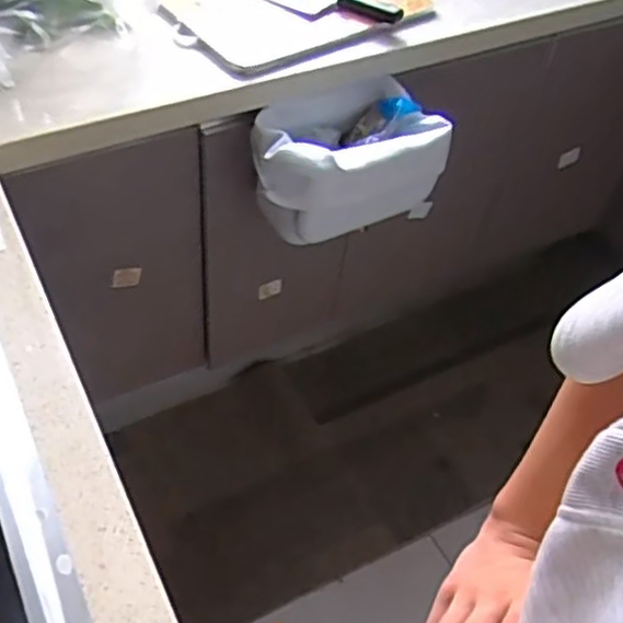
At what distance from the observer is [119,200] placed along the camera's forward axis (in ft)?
3.981

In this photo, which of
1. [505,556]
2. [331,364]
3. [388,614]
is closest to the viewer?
[505,556]

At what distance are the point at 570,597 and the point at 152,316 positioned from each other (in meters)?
1.178

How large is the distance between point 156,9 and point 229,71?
0.187 metres

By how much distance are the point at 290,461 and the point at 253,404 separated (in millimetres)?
152

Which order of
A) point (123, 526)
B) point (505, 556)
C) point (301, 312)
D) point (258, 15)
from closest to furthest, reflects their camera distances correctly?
point (505, 556)
point (123, 526)
point (258, 15)
point (301, 312)

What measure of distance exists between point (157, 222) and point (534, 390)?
0.941 metres

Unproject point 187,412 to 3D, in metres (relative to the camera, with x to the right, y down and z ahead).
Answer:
(-0.275, 0.223, 1.600)

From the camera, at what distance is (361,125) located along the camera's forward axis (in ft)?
3.942

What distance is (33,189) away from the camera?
110.5 centimetres

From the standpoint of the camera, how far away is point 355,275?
5.561ft

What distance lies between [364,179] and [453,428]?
2.546 ft

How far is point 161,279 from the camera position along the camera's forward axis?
1392 millimetres

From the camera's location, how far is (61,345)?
742 millimetres

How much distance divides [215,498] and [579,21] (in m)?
1.159

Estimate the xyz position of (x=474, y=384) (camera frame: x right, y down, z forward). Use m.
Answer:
(0.374, 0.172, 1.737)

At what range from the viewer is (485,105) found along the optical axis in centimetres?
150.8

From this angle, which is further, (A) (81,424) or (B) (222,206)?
(B) (222,206)

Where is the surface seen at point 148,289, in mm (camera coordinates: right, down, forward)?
(-314, -42, 1394)

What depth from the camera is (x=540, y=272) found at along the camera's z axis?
2.071m

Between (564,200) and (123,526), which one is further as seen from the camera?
(564,200)

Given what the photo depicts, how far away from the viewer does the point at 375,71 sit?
119.8 centimetres

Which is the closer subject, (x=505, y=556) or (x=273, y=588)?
(x=505, y=556)
